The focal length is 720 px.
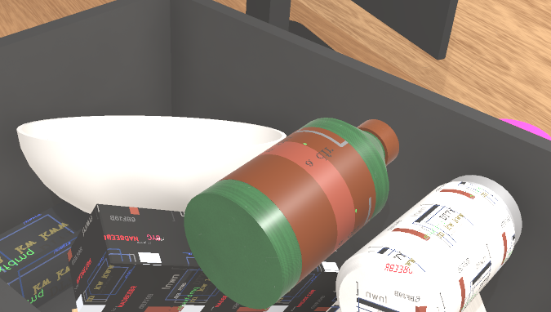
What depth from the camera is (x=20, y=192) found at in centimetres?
54.7

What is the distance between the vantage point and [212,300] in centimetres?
42.0

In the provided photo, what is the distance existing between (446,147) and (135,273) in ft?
0.719

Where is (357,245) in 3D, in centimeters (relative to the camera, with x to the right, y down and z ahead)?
(6.5, 7.0, 56.1)

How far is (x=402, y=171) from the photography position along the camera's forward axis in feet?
1.646

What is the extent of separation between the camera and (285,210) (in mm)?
347

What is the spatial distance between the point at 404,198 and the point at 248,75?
0.155 m

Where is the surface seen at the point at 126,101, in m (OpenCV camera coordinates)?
(-0.123, -0.045, 0.596)

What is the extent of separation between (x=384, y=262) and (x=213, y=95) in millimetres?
282

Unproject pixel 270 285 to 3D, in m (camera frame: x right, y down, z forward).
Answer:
(-0.002, 0.063, 0.351)

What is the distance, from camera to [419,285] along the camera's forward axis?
0.353 m

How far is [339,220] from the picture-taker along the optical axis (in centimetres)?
37.0

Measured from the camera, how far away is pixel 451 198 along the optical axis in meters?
0.416

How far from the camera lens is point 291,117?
0.551 m

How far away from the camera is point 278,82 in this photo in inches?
21.43

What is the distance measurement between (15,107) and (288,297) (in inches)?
9.30

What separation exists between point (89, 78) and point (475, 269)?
325 millimetres

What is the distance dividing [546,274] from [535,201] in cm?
5.2
